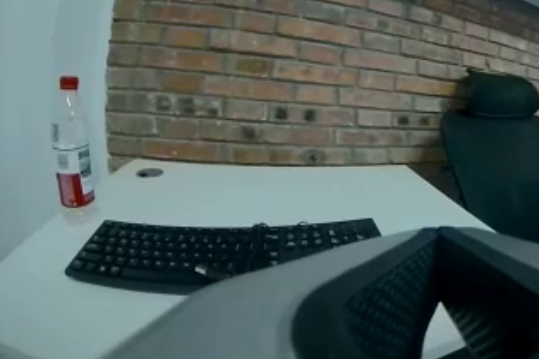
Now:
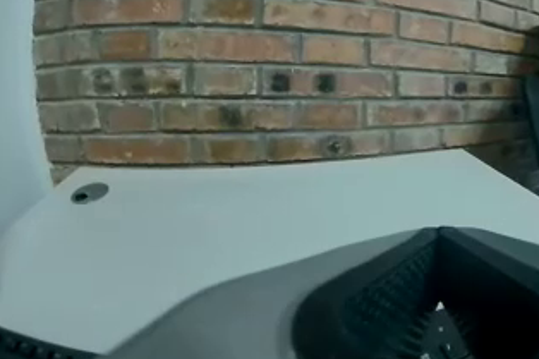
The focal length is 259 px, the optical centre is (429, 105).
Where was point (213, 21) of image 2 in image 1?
[241, 73]
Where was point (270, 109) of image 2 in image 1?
[273, 130]
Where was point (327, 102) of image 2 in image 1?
[310, 127]
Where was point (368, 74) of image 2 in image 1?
[337, 110]
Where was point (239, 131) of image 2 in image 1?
[253, 143]
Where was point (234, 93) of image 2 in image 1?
[251, 119]
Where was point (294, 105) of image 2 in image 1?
[289, 128]
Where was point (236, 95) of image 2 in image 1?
[252, 120]
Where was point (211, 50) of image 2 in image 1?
[239, 91]
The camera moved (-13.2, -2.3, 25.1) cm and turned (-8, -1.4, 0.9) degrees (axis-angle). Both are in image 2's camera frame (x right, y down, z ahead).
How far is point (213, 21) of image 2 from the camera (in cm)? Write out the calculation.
Same point in image 1: (241, 73)
Lens distortion: too large to triangulate
Depth ~ 33.1 cm
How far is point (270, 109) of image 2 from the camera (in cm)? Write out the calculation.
Same point in image 1: (273, 130)
Lens distortion: too large to triangulate
Depth ~ 40.2 cm
